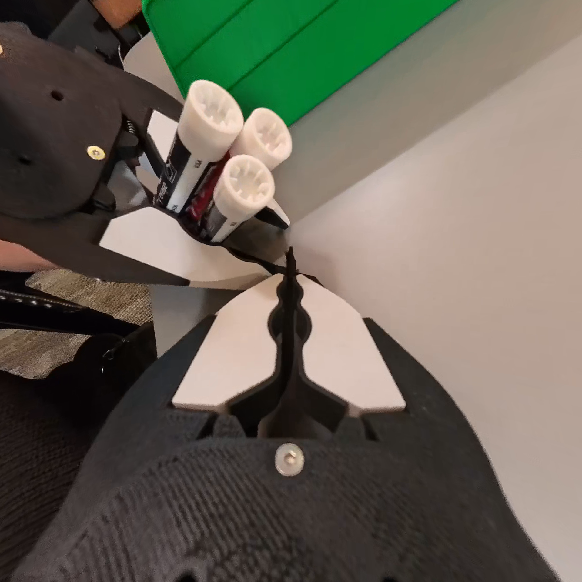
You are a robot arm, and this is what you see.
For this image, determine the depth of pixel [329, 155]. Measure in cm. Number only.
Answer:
17.7
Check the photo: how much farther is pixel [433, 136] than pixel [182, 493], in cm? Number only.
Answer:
10.7
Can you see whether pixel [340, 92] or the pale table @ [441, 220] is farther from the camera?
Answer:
pixel [340, 92]
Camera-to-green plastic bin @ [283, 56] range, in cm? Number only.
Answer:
15.2
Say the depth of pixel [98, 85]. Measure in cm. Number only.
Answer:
10.5
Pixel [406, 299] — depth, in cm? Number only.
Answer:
13.4
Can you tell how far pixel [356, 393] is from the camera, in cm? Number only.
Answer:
6.8
